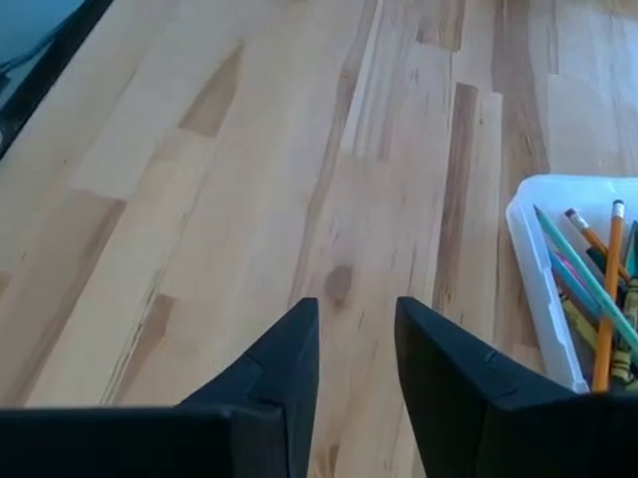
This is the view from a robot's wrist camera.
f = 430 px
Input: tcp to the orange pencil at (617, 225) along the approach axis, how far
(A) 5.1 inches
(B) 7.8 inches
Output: B
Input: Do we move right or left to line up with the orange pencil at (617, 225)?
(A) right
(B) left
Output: A
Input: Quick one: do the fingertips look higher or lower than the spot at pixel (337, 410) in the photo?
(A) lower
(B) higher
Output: B
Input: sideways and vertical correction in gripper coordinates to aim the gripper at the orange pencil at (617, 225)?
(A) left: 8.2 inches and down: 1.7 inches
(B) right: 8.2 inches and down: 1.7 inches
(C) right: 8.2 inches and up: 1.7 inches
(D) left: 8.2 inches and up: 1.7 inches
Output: B
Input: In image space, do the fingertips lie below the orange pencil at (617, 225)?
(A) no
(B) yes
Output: B
